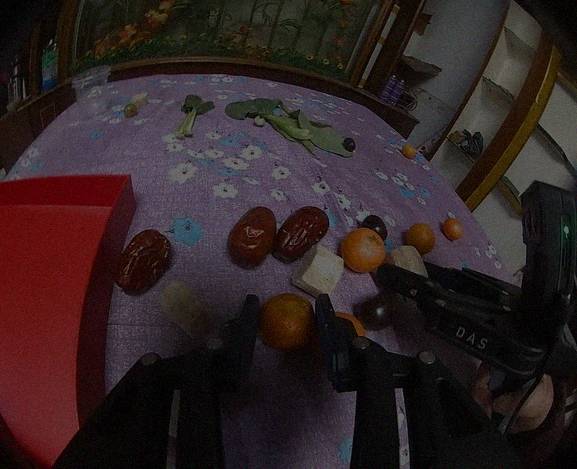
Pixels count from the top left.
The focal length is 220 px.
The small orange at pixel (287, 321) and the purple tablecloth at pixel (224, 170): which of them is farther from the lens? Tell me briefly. The purple tablecloth is farther.
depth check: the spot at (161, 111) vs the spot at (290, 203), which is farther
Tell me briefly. Farther: the spot at (161, 111)
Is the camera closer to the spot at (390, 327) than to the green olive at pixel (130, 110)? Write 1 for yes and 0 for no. 1
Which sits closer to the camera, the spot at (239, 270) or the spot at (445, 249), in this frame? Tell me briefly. It's the spot at (239, 270).
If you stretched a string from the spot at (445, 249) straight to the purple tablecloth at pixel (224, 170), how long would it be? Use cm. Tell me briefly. Approximately 29.2 centimeters.
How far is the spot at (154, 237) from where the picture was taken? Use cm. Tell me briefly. 11.9 centimeters or so.
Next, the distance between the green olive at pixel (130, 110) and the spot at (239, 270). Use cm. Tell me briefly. Around 31.5 centimeters.
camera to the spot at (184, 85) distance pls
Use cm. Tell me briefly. About 36.8 centimeters from the camera.
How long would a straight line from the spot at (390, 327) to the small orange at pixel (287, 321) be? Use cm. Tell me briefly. Estimated: 9.4 centimeters.
